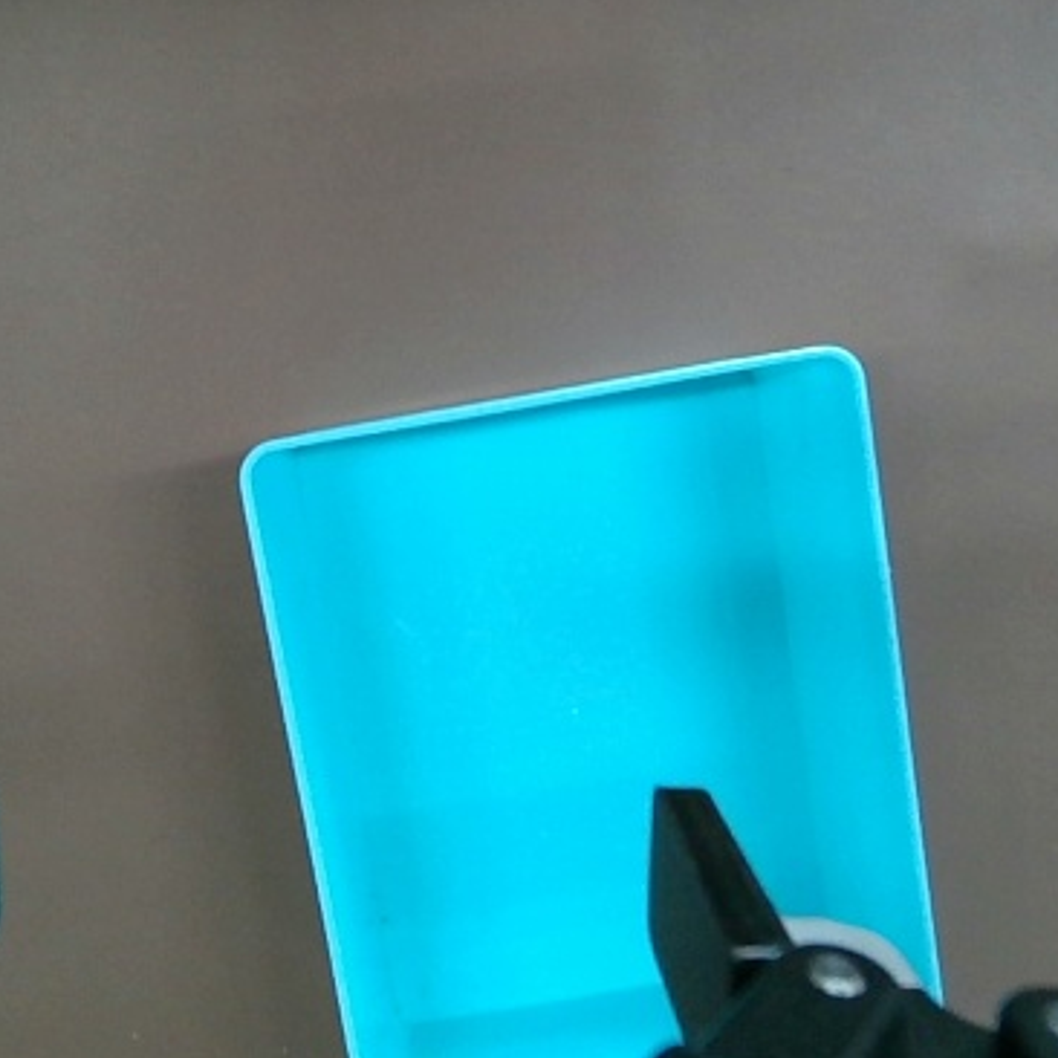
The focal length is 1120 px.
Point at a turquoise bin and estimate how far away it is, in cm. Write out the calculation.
Position in the image: (562, 602)
Edge pixels: (302, 789), (901, 687)
Apparent size = √((901 − 302)² + (789 − 687)²) = 608 px
Actual size ≈ 27.1 cm
Depth = focal length × actual size / apparent size = 1120 × 27.1 / 608 = 49.9 cm
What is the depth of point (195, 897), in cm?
54.0
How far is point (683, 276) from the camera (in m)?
0.519
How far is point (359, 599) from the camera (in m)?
0.526
